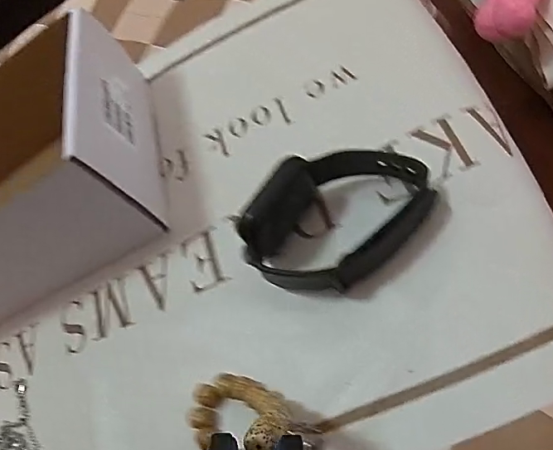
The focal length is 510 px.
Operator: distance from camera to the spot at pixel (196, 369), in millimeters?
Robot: 208 mm.
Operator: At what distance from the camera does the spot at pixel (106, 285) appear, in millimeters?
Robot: 247 mm.
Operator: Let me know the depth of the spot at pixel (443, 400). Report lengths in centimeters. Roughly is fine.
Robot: 17 cm.
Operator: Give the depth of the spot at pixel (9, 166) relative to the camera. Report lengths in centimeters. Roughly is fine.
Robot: 32 cm.
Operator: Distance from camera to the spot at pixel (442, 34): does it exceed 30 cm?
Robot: No.
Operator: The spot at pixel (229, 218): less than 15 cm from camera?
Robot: No.
